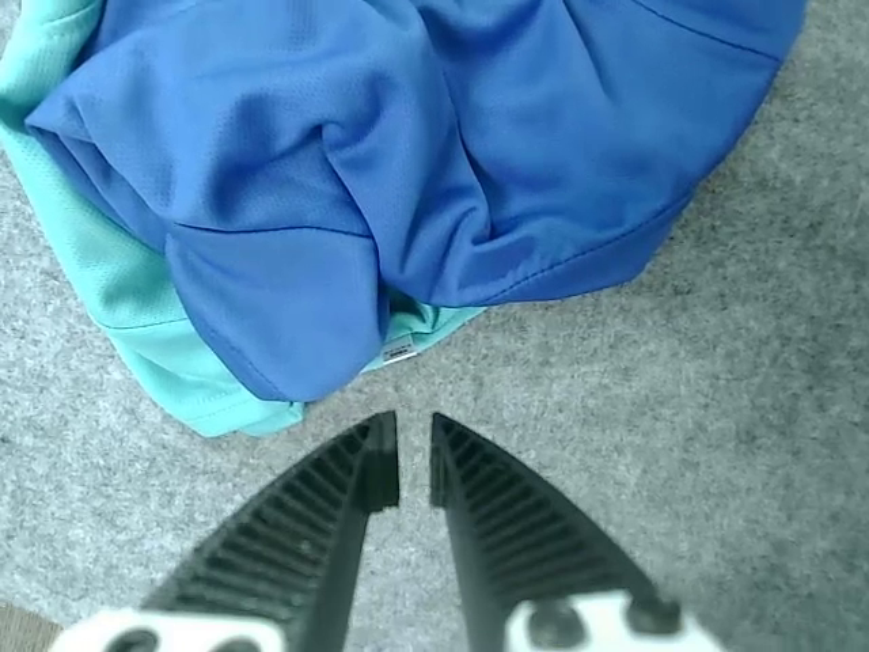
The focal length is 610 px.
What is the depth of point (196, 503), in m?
0.274
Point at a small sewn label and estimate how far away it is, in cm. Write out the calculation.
Pixel: (399, 349)
Endpoints: (382, 356), (413, 343)
Size in the image = sqrt((413 - 382)**2 + (356 - 343)**2) = 34 px
Physical size ~ 1.3 cm
Depth = focal length * physical size / size in the image = 610 * 1.3 / 34 = 23.3 cm
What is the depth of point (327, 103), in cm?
17.3
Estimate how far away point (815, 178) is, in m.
0.230
